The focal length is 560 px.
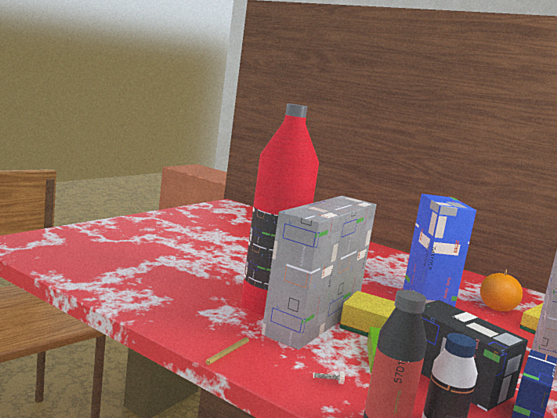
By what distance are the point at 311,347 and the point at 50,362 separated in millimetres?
1856

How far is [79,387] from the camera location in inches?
84.72

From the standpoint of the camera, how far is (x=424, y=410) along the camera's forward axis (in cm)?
61.8

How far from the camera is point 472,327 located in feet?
2.31

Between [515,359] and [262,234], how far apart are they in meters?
0.37

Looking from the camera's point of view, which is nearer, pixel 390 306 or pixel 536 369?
pixel 536 369

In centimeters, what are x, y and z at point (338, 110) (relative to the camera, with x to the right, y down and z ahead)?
(14.3, -23.4, 133.1)

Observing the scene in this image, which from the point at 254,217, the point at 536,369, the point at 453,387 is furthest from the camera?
the point at 254,217

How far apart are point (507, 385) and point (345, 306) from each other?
23.6 cm

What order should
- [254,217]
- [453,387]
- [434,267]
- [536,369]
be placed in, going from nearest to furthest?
[453,387] → [536,369] → [254,217] → [434,267]

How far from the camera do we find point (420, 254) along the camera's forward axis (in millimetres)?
975

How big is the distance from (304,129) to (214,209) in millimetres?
655

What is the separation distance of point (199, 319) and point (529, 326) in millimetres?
534

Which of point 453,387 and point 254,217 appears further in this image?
point 254,217

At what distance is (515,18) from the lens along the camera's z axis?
109.6 cm

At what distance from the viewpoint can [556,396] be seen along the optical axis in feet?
2.39

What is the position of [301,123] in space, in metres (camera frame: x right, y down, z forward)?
(0.033, -0.123, 0.808)

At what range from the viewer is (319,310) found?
779 mm

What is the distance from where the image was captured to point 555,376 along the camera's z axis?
77.2 cm

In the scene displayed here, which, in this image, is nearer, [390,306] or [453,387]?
[453,387]

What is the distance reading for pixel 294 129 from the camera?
2.633ft

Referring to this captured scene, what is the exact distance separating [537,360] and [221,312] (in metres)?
0.42

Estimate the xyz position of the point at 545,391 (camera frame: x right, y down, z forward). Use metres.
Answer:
(0.282, 0.193, 0.602)
